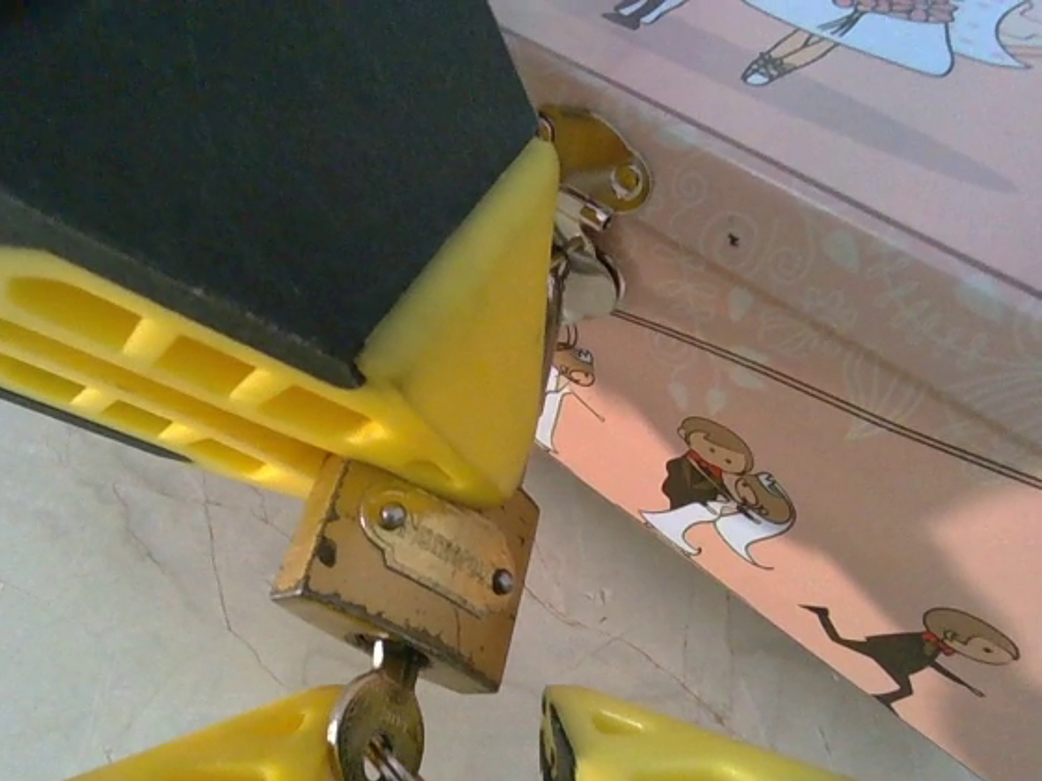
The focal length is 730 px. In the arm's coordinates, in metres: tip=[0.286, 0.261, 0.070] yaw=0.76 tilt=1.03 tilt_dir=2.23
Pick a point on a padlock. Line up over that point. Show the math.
Padlock: pixel (410, 568)
Going straight down, the gripper lands at: (449, 724)
Offset right in the picture ~ -0.007 m
Offset up in the picture ~ 0.013 m
Picture right, in the arm's axes = (cos(yaw), sin(yaw)) = (cos(0.76), sin(0.76)) = (0.725, 0.689)
Picture up, in the arm's axes = (-sin(yaw), cos(yaw)) = (-0.689, 0.725)
Move = offset right * picture right + offset up * picture up = -0.007 * (0.725, 0.689) + 0.013 * (-0.689, 0.725) = (-0.014, 0.005) m
New position = tip + move = (0.286, 0.261) + (-0.014, 0.005) = (0.272, 0.266) m
Distance to move = sqrt((-0.014)**2 + 0.005**2) = 0.015 m
Already lined up (within 0.02 m)? 0.015 < 0.02, so yes
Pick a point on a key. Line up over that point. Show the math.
Key: pixel (378, 735)
Going straight down, the gripper lands at: (449, 724)
Offset right in the picture ~ -0.010 m
Offset up in the picture ~ -0.003 m
Picture right, in the arm's axes = (cos(yaw), sin(yaw)) = (cos(0.76), sin(0.76)) = (0.725, 0.689)
Picture up, in the arm's axes = (-sin(yaw), cos(yaw)) = (-0.689, 0.725)
Move = offset right * picture right + offset up * picture up = -0.010 * (0.725, 0.689) + (-0.003) * (-0.689, 0.725) = (-0.005, -0.009) m
New position = tip + move = (0.286, 0.261) + (-0.005, -0.009) = (0.281, 0.252) m
Distance to move = sqrt((-0.005)**2 + (-0.009)**2) = 0.010 m
Already lined up (within 0.02 m)? 0.010 < 0.02, so yes
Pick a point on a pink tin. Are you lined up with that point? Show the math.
Pink tin: pixel (819, 372)
Going straight down, the gripper lands at: (449, 724)
Offset right in the picture ~ 0.053 m
Offset up in the picture ~ 0.047 m
Picture right, in the arm's axes = (cos(yaw), sin(yaw)) = (cos(0.76), sin(0.76)) = (0.725, 0.689)
Picture up, in the arm's axes = (-sin(yaw), cos(yaw)) = (-0.689, 0.725)
Move = offset right * picture right + offset up * picture up = 0.053 * (0.725, 0.689) + 0.047 * (-0.689, 0.725) = (0.006, 0.071) m
New position = tip + move = (0.286, 0.261) + (0.006, 0.071) = (0.292, 0.332) m
Distance to move = sqrt(0.006**2 + 0.071**2) = 0.071 m
Lined up (within 0.02 m)? 0.071 >= 0.02, so no
